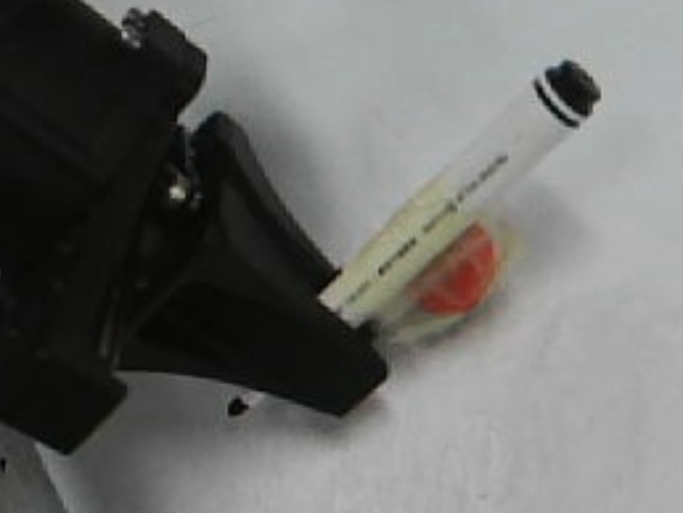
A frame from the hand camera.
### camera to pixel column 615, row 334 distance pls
Approximately 13.1 in.

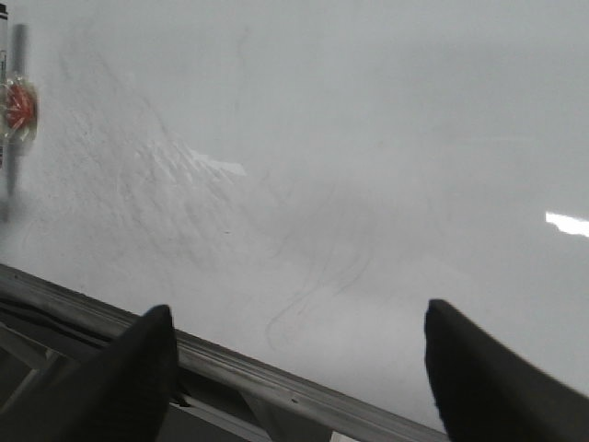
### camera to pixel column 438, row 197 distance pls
Approximately 8.4 in.

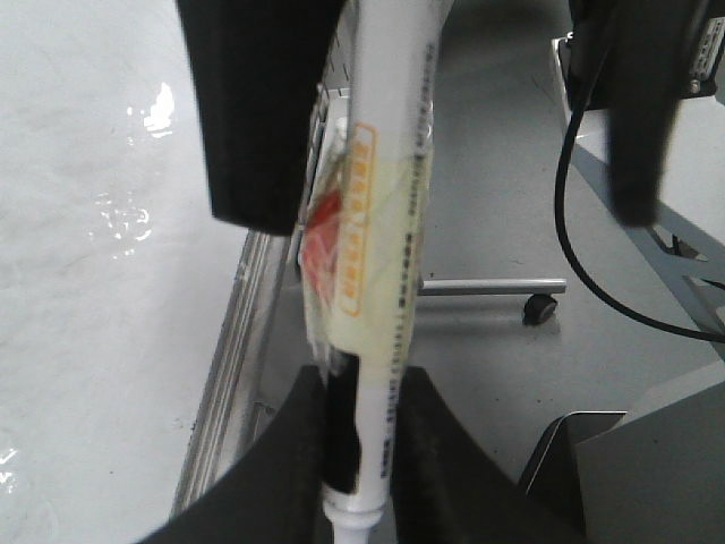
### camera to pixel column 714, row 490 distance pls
Approximately 19.6 in.

